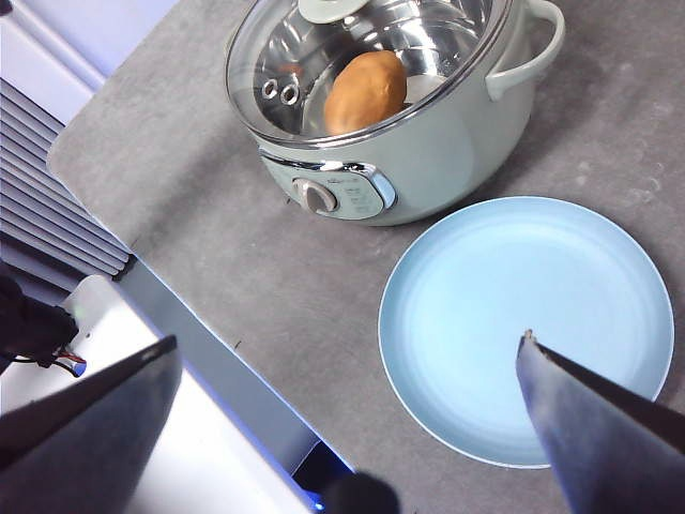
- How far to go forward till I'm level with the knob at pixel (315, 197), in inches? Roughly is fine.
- approx. 10 inches
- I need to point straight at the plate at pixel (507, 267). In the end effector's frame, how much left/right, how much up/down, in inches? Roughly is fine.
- right by 5 inches; down by 3 inches
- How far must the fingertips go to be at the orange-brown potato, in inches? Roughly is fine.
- approx. 12 inches
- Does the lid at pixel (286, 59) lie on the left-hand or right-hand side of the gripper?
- left
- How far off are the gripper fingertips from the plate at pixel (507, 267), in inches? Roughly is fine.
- approx. 11 inches
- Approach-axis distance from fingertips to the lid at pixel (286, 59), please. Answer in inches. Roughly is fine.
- approx. 15 inches
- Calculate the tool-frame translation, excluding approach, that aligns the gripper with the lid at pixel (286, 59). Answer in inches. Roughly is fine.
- left by 2 inches; up by 3 inches
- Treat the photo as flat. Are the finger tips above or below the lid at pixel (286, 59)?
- below
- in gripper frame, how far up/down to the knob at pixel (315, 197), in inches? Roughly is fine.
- down by 1 inch
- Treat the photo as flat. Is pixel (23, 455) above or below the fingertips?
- below
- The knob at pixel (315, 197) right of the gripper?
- nope
